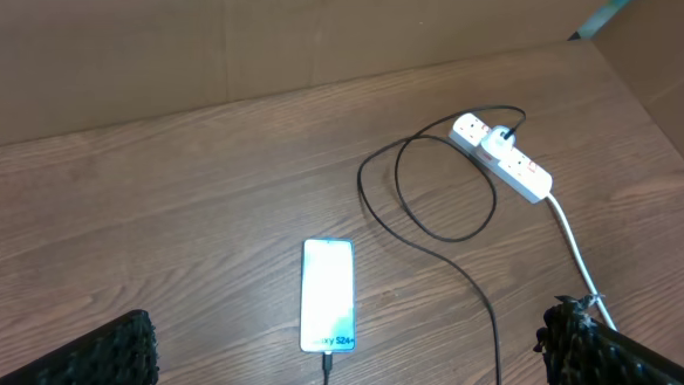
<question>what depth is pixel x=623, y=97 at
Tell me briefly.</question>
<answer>Depth: 87.9 centimetres.</answer>
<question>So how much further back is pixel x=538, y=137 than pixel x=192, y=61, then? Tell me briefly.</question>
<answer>by 21.6 centimetres</answer>
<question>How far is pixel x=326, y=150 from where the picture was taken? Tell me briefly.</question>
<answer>That's 65.5 centimetres.</answer>
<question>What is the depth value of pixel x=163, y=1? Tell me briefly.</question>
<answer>It's roughly 45.7 centimetres from the lens.</answer>
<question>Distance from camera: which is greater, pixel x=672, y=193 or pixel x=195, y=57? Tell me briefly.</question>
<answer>I'd go with pixel x=672, y=193.</answer>
